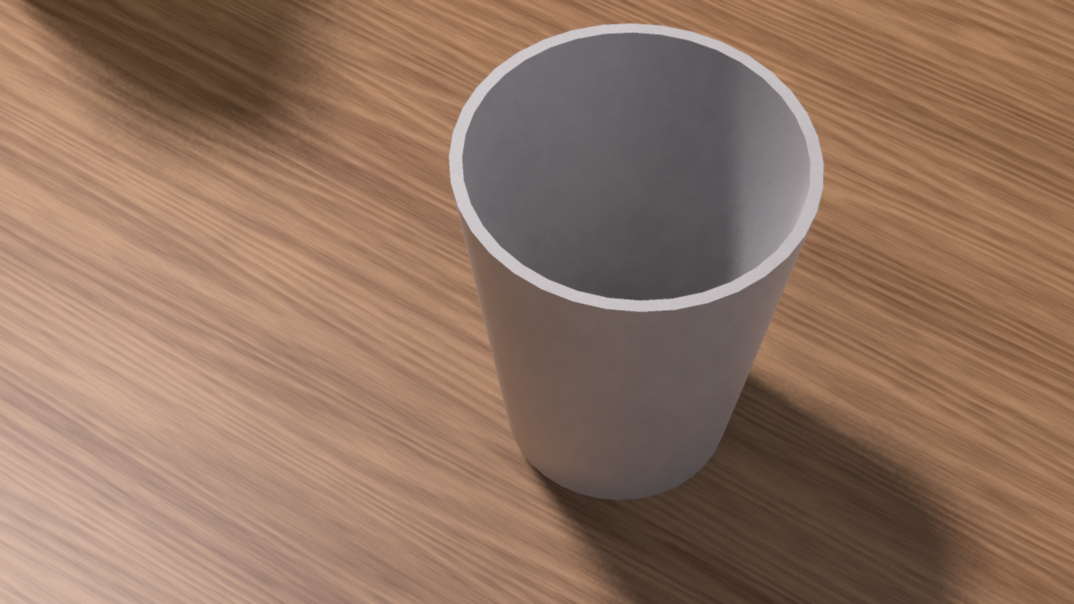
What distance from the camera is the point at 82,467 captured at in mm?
512

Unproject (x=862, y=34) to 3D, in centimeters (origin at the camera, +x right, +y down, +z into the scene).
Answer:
(10.2, -8.4, 60.8)

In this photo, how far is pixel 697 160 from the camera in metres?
0.489

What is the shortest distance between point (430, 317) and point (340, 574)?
83mm

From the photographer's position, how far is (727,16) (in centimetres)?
61.2

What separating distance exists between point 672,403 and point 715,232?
0.195 feet

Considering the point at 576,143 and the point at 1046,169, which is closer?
the point at 576,143

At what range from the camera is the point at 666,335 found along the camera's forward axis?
1.403 feet

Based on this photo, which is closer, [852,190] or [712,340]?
[712,340]

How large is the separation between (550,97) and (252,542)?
5.47 inches

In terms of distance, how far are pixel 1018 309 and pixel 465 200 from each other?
0.191 meters

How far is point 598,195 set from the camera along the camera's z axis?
0.504 meters

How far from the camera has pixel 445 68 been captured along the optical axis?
1.961 ft

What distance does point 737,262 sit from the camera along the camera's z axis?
0.497 m

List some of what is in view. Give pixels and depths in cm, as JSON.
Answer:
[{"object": "cup", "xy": [633, 216], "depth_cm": 51.0}]

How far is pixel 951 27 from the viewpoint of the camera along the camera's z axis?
61.0 centimetres

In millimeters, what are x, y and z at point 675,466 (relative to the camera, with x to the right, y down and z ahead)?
(36, 42, 497)

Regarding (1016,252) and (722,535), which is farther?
(1016,252)
